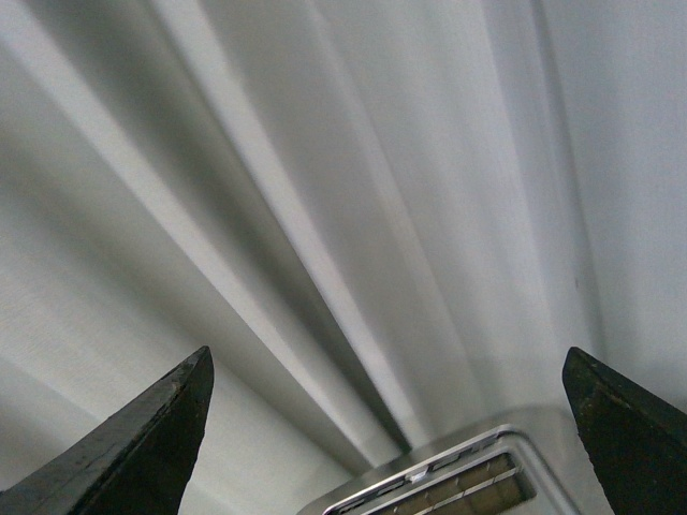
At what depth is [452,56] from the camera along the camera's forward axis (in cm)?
26.8

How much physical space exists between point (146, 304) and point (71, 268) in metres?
0.052

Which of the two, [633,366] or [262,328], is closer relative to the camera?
[262,328]

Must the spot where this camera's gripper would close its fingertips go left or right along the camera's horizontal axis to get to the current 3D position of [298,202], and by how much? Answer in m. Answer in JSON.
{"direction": "left", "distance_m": 0.038}

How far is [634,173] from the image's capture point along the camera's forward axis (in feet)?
1.084

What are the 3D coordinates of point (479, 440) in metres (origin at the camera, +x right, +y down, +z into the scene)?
(0.100, 0.132, 0.315)

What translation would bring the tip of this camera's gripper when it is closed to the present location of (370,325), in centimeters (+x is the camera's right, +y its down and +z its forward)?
(1.3, 2.8, 24.2)

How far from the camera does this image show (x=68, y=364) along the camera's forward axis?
274 mm

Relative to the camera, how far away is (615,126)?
31.5 centimetres

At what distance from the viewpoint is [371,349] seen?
35.2 centimetres

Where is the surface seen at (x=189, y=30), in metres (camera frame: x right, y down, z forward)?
(-0.081, -0.122, 0.222)

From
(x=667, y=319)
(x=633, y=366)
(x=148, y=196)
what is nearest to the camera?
(x=148, y=196)

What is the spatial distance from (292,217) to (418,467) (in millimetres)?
206

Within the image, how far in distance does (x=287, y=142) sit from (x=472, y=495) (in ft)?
0.880

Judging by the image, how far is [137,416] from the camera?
74mm

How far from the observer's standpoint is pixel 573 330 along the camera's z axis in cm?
38.0

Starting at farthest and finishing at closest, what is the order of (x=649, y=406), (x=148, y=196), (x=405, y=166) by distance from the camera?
(x=405, y=166), (x=148, y=196), (x=649, y=406)

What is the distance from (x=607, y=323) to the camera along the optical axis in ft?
1.429

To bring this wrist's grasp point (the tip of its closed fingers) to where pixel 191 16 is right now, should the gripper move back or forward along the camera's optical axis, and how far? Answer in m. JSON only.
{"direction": "forward", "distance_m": 0.118}

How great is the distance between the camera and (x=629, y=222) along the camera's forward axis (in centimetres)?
36.0

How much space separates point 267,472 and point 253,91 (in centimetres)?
29.9

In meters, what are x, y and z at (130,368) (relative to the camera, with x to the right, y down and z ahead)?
(-0.144, 0.071, 0.285)

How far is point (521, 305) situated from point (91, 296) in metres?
0.329

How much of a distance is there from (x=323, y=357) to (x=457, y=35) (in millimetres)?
248

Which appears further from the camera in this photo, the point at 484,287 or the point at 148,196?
the point at 484,287

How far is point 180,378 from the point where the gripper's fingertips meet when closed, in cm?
4.3

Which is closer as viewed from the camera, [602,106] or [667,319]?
[602,106]
